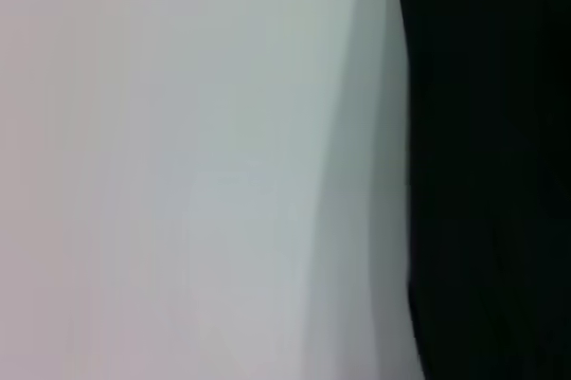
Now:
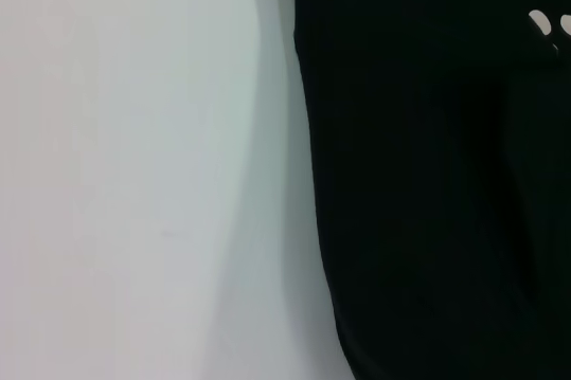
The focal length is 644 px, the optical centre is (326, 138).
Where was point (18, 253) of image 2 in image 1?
[118, 151]
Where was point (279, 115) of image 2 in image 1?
[374, 43]
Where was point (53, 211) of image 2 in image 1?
[153, 114]
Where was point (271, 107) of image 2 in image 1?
[367, 34]
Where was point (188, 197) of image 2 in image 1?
[281, 115]
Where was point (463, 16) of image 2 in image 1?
out of view
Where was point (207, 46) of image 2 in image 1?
out of view
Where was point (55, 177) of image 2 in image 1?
[156, 81]
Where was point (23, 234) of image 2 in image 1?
[124, 133]
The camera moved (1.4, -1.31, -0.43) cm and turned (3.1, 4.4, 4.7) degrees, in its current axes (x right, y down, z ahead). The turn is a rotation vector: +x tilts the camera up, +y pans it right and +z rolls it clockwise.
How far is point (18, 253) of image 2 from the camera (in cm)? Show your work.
In image 1: (118, 151)
Lens distortion: small
Corrected for the turn = (118, 151) rotated by (-3.1, -4.4, -4.7) degrees = (64, 206)
Shift in y = 206 - 253 = -47 px
Pixels from centre = 206 - 138 = 68 px
Depth = (focal length × move down - pixels from centre × move ahead) / shift = (644 × (-1.31) - 68 × (-0.43)) / (-47) = (-843.64 - (-29.24)) / (-47) = -814.4 / (-47) = 17.3 cm
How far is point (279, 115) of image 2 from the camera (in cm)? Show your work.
In image 1: (374, 43)
Lens distortion: small
Corrected for the turn = (374, 43) rotated by (-3.1, -4.4, -4.7) degrees = (318, 77)
Shift in x = 318 - 279 = 39 px
Pixels from centre = 318 - 326 = -8 px
Depth = (focal length × move right - pixels from centre × move ahead) / shift = (644 × 1.4 - (-8) × (-0.43)) / 39 = (901.6 - 3.44) / 39 = 898.16 / 39 = 23.0 cm
